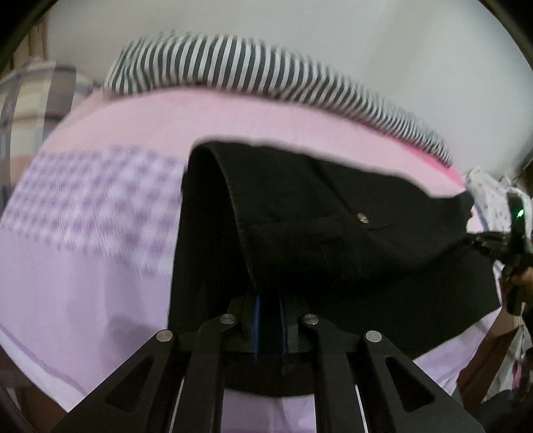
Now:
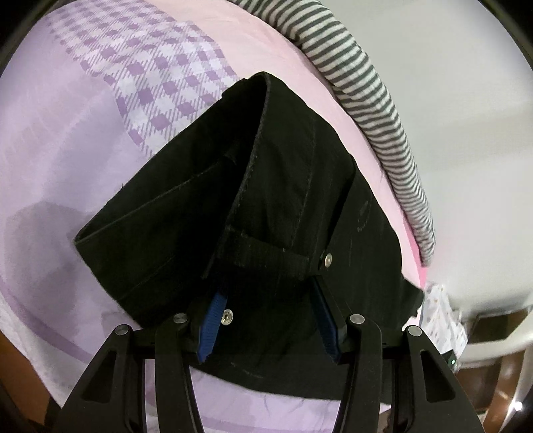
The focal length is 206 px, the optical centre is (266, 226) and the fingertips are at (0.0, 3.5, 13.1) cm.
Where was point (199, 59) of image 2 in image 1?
[142, 177]
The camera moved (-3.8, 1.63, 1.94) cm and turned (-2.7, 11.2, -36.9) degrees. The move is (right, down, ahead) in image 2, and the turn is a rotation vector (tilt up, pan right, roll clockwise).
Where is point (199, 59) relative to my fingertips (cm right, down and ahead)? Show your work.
Same point in image 1: (142, 177)
Lens distortion: too large to triangulate
Depth by eye ≈ 14.1 cm
Right of the camera ≈ -6.5 cm
Down from the camera ≈ -16.0 cm
From the fingertips = (right, down, depth) - fingertips = (-6.5, -16.0, 14.1) - (0.0, 3.5, 13.1) = (-6.5, -19.5, 1.0) cm
Would the fingertips close on that exact spot? no
